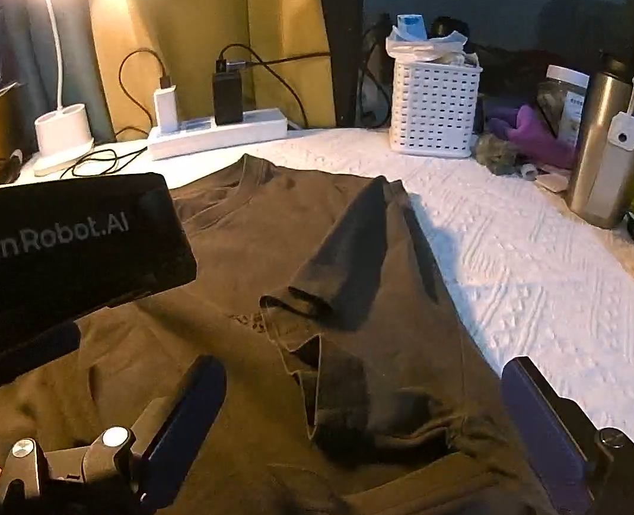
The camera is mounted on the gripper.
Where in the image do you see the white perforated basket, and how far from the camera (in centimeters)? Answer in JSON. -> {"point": [435, 108], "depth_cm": 37.3}
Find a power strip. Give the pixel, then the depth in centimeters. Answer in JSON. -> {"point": [218, 133], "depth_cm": 43.4}
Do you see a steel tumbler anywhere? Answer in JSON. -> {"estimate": true}
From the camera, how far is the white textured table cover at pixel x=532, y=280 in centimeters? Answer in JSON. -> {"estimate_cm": 23.0}
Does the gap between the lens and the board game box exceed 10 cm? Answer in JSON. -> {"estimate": null}
